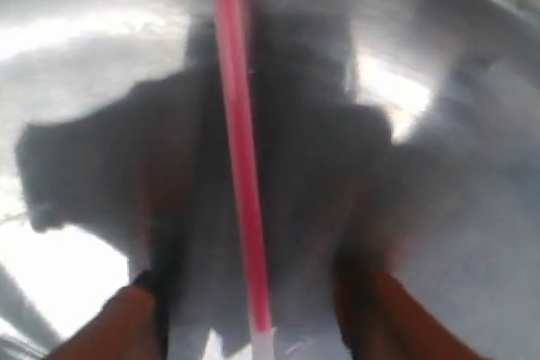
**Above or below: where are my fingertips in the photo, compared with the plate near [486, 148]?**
In the photo, the fingertips are below the plate near [486, 148].

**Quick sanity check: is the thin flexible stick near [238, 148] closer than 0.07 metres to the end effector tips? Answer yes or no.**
yes

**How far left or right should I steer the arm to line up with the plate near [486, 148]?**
It comes to 4.3 centimetres right.

